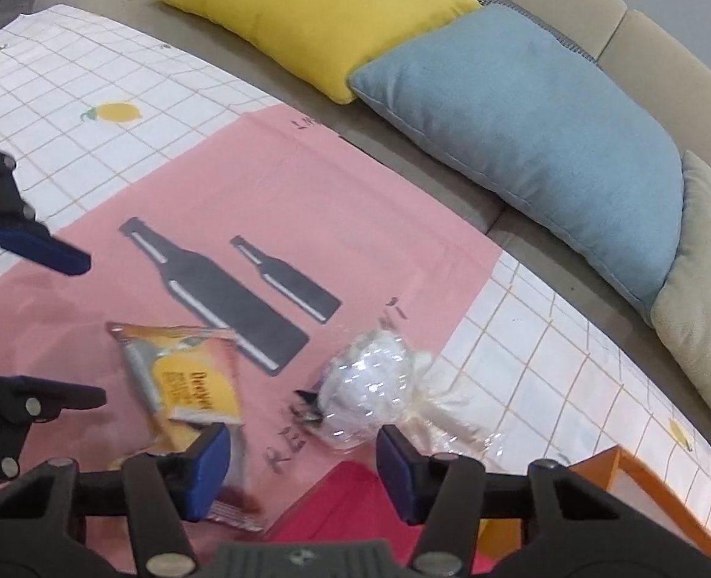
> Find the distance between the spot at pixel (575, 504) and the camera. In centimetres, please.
7.5
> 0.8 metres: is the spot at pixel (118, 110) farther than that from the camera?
no
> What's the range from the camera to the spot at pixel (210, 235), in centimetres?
35.1
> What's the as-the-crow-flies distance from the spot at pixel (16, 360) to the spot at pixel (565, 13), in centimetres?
117.4
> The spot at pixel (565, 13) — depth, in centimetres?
84.3
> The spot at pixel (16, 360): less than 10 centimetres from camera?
no
